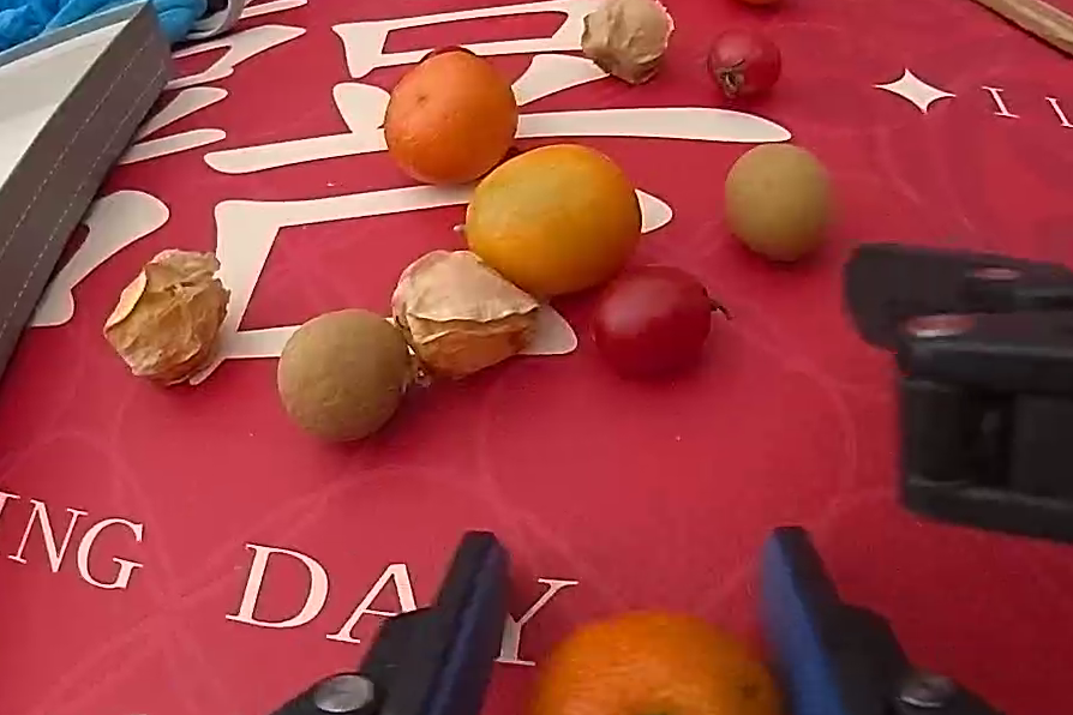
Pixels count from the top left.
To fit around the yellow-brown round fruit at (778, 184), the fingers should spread 1.0 inches.
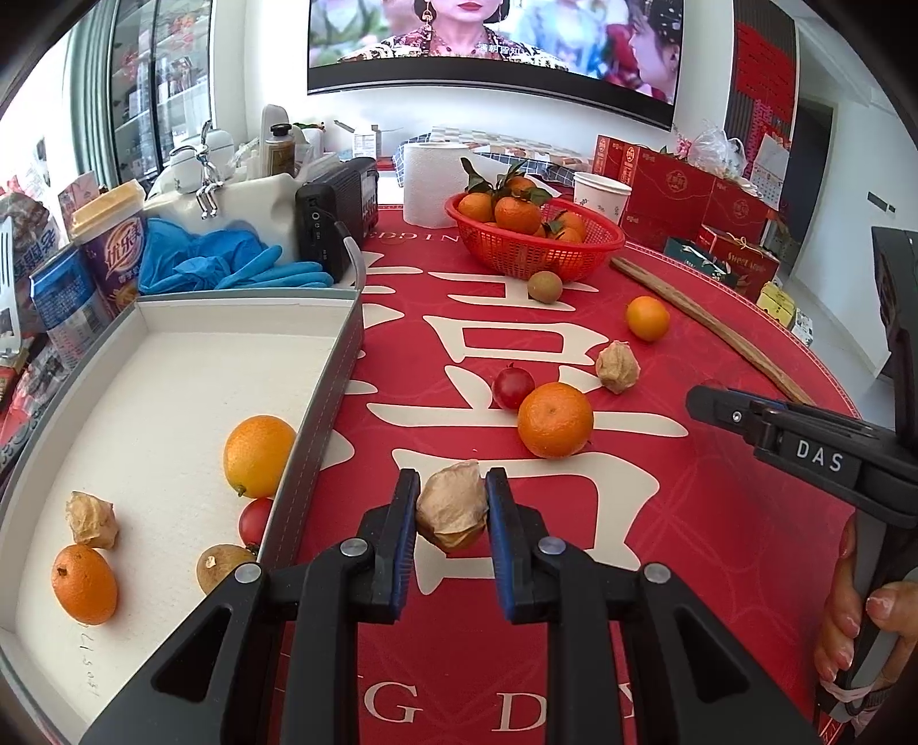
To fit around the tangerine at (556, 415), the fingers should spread 1.4 inches.
